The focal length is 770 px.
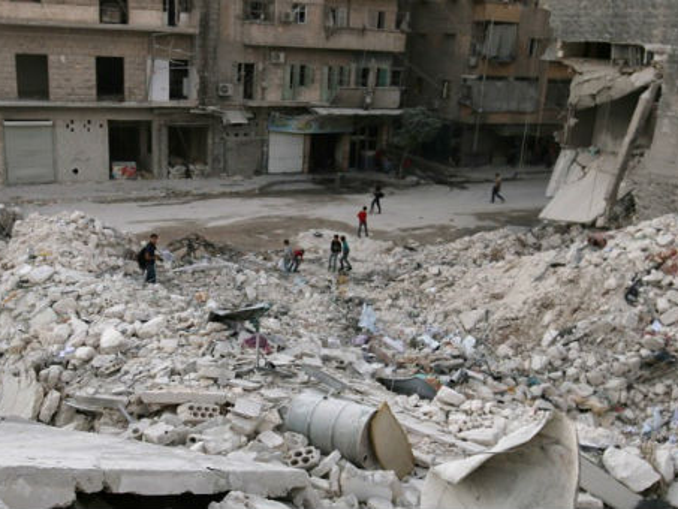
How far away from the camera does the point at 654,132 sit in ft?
64.5

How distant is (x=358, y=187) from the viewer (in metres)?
31.3

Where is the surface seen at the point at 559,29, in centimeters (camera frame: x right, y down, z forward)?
(617, -632, 2161)

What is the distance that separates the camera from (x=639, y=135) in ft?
67.2

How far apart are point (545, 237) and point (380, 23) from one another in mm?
15089

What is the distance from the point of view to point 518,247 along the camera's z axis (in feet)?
67.5

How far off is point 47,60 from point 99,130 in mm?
3510

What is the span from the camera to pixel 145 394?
8923 mm

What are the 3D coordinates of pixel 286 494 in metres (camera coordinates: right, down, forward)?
(-0.45, 2.05, 6.59)

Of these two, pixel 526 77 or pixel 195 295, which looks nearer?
pixel 195 295

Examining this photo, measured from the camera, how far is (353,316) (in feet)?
49.2

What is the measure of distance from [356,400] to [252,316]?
2.88 meters

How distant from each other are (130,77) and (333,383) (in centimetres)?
2161

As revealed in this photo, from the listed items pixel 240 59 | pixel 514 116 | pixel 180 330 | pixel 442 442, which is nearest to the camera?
pixel 442 442

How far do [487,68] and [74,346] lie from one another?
1106 inches

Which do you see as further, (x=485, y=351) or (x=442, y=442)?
(x=485, y=351)

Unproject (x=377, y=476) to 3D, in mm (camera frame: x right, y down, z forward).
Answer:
(361, 2060, 7157)

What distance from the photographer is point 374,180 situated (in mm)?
32736

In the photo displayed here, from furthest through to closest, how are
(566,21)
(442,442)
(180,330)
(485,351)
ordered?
1. (566,21)
2. (485,351)
3. (180,330)
4. (442,442)

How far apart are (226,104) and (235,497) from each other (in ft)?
86.0

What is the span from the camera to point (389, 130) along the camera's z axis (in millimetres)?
35196

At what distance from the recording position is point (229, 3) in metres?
29.6

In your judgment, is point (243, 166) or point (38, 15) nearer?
point (38, 15)
